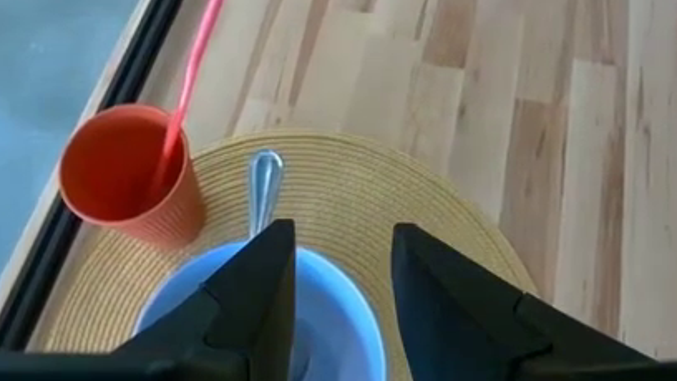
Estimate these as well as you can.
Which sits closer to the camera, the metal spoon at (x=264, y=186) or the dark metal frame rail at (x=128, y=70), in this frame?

It's the metal spoon.

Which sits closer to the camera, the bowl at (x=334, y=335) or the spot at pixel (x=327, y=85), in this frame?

It's the bowl at (x=334, y=335).

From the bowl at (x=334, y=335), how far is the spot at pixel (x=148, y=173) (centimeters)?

Roughly 18.1 cm in a straight line.

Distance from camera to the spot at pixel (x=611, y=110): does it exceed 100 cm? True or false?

false

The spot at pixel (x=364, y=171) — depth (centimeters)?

Looks like 43.5 cm.

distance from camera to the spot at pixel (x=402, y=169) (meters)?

Depth: 0.435 m.

